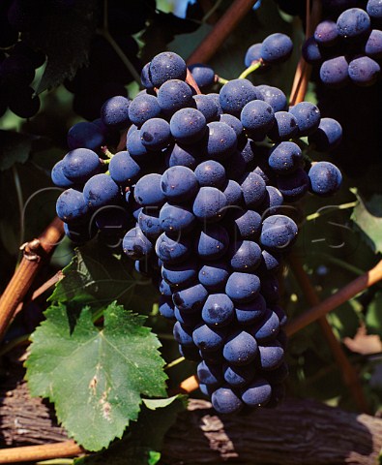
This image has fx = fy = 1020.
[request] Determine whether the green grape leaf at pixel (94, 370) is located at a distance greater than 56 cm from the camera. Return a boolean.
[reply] False
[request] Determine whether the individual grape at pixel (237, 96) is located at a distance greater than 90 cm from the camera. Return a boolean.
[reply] False
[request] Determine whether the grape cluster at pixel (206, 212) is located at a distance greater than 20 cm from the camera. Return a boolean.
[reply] True
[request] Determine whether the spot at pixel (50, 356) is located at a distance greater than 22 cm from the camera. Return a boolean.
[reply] True
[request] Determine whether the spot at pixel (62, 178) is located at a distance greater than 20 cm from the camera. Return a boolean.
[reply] True
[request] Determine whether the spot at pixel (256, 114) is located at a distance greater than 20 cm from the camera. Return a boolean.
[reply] True
